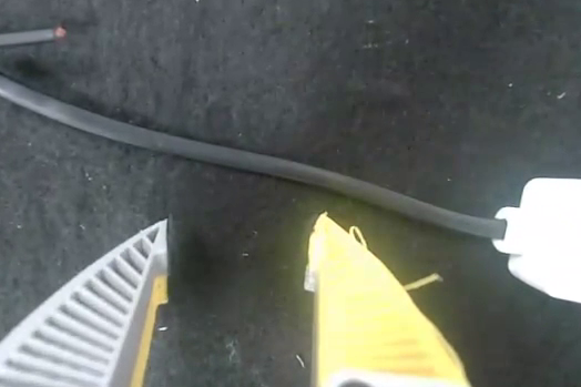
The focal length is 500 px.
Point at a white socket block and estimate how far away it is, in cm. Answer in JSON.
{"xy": [557, 248], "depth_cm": 12.2}
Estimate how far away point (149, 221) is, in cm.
13.1
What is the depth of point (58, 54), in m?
0.126
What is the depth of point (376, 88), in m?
0.132
